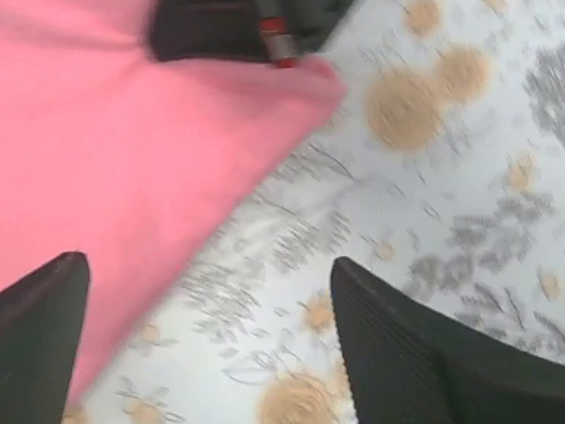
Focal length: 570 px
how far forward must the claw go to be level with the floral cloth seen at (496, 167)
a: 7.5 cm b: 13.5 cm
b
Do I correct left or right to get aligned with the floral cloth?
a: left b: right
b
